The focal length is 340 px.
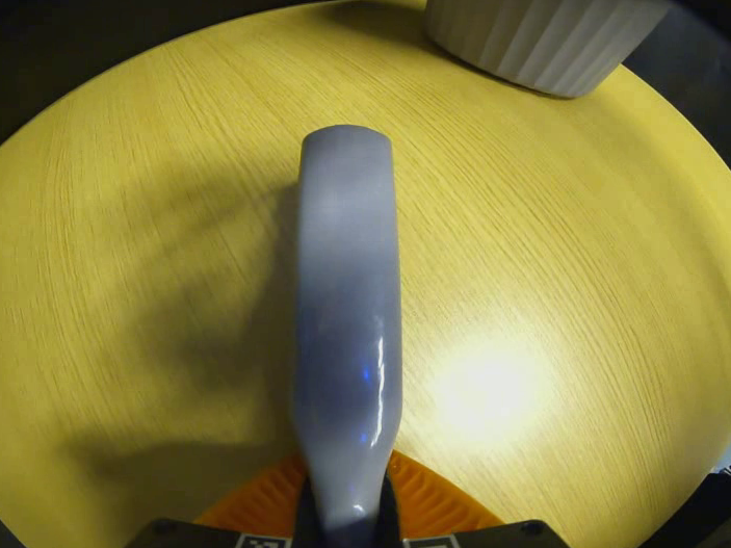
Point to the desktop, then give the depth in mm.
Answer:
[102,289], 147 mm

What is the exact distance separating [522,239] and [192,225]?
181 mm

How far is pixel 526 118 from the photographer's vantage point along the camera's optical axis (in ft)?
0.671

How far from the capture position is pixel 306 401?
0.316 feet

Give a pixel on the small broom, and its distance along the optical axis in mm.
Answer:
(346, 320), 102 mm

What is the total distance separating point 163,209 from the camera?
16.3 centimetres

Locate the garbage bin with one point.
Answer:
(533, 14)

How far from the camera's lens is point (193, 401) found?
0.135m

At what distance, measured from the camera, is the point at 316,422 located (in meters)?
0.092

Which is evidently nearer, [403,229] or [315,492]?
[315,492]

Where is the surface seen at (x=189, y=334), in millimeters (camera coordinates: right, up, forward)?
(-86, -32, 144)

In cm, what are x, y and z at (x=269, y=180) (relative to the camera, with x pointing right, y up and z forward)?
(-5.1, 5.9, 17.1)

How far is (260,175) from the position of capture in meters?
0.172

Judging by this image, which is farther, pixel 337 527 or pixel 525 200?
pixel 525 200

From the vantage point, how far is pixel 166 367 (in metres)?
0.138

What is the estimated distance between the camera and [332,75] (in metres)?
0.201

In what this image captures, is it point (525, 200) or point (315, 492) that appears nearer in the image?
point (315, 492)

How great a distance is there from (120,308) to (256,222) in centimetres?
9.4

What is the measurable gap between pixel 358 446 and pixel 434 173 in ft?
0.525

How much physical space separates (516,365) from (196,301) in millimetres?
166
